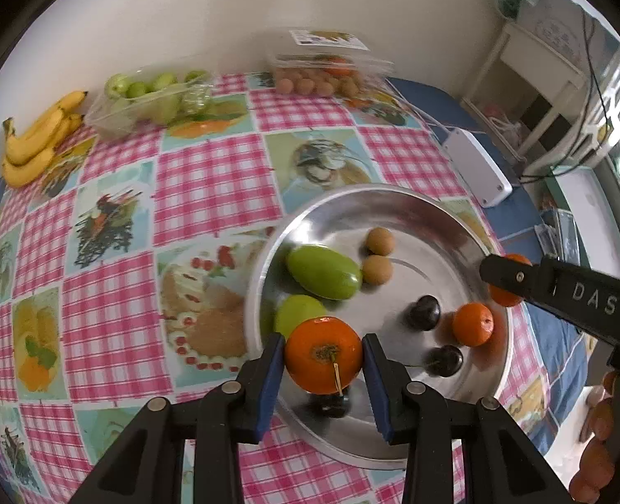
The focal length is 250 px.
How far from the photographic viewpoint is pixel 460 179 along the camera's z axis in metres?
0.29

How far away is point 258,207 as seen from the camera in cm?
22.6

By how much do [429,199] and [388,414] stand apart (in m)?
0.21

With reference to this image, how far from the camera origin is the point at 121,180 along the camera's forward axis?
0.22 meters

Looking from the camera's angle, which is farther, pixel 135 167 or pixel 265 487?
pixel 135 167

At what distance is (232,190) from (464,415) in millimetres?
239

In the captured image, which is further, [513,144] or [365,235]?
[513,144]

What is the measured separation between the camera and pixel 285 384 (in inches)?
5.73

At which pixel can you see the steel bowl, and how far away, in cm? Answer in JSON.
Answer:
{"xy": [399, 197], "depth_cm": 21.8}

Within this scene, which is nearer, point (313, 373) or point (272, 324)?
point (313, 373)

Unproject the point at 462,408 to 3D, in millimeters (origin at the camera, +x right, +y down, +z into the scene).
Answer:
(49, 49, 59)

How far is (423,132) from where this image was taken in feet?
1.05

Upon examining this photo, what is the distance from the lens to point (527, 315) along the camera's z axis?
8.52 inches

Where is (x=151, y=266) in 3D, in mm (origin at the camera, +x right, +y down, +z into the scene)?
(-135, 10, 187)

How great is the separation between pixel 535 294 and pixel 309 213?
161mm

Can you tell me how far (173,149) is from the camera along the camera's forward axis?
0.803 feet

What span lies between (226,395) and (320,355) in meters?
0.04

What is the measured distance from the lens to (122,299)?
170 mm
